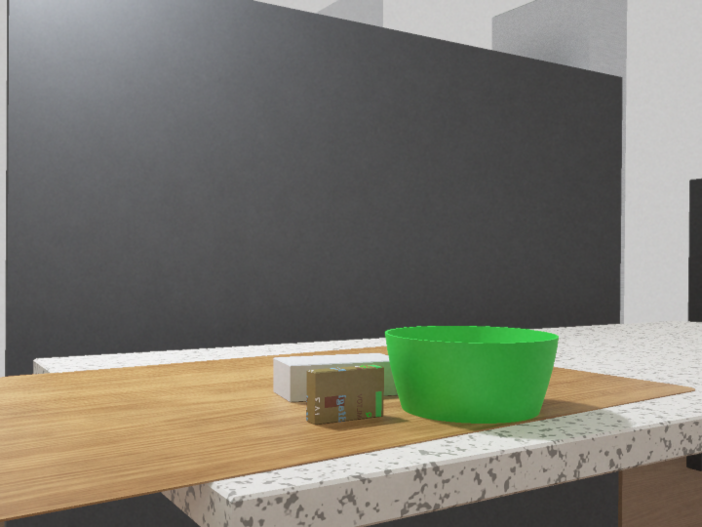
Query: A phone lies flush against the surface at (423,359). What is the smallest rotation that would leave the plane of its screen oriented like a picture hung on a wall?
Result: 10°
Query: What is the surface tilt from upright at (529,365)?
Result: 11°
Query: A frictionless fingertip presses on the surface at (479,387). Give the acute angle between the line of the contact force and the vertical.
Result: 76°
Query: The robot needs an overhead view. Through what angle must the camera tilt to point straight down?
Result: 90°
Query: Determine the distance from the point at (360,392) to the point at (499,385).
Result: 4 inches
